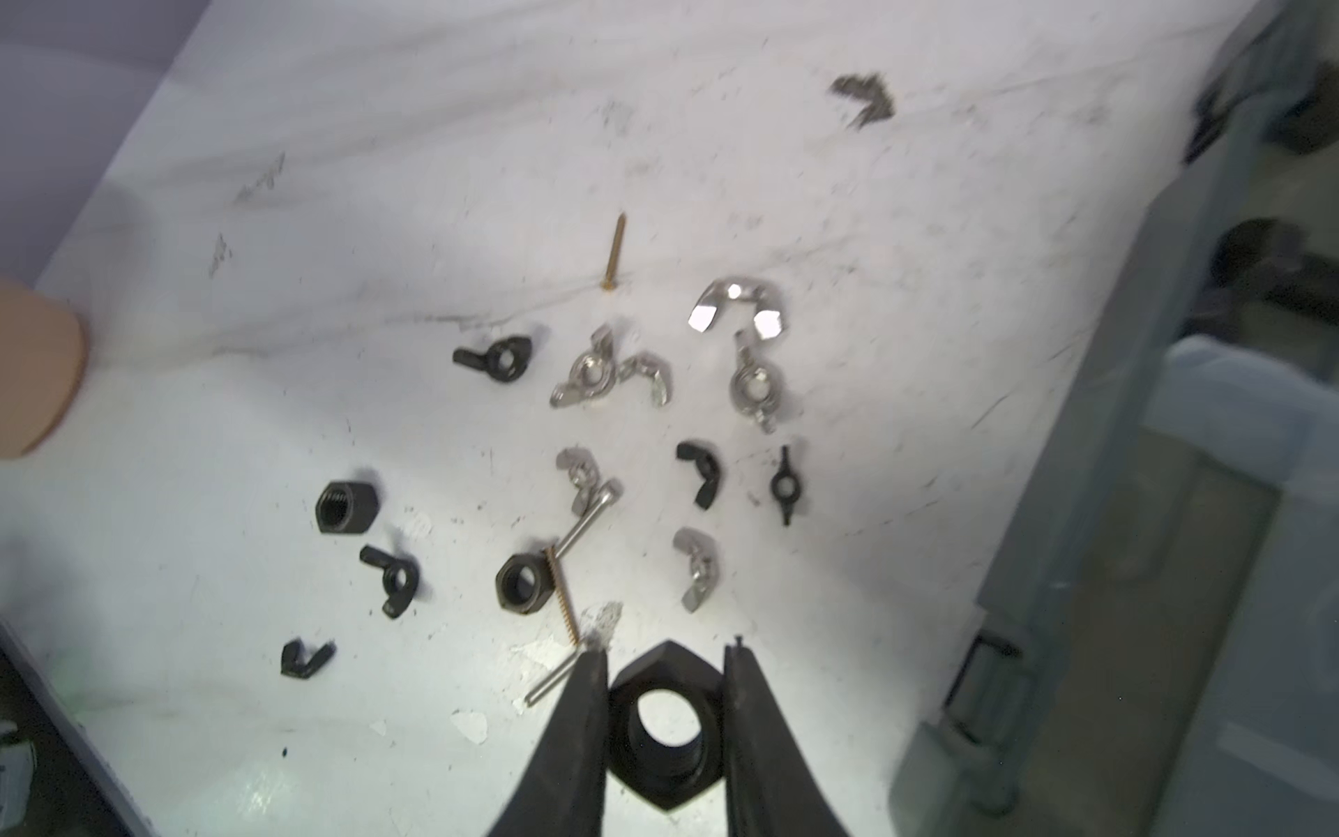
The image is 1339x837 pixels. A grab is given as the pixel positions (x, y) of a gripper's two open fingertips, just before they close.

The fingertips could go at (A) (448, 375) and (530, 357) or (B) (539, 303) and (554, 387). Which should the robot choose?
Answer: A

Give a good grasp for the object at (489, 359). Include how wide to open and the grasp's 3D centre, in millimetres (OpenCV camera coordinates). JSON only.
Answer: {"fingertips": [[439, 372], [539, 357]], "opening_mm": 55, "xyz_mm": [-84, -18, 229]}

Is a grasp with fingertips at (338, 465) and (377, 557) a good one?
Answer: No

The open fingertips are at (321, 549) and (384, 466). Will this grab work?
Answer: Yes

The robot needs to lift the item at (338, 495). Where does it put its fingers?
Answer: [[345, 563], [364, 459]]

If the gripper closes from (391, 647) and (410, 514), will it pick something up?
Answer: Yes

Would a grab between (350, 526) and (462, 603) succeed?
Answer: No

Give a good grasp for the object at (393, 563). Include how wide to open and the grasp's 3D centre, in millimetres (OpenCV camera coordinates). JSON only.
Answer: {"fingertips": [[367, 593], [429, 563]], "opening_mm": 35, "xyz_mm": [-120, 75, 215]}

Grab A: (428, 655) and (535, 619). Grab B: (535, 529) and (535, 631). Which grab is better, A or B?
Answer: B

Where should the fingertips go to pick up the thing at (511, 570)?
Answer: [[488, 609], [586, 575]]

